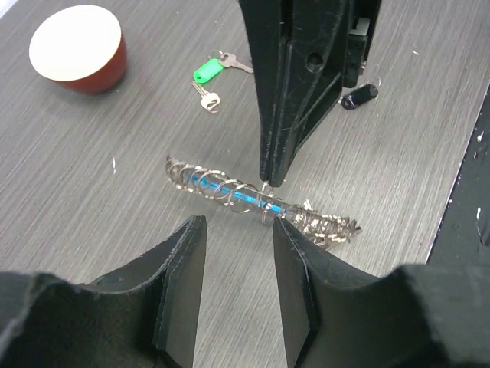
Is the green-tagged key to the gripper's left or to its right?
left

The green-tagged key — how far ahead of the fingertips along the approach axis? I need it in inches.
11.9 in

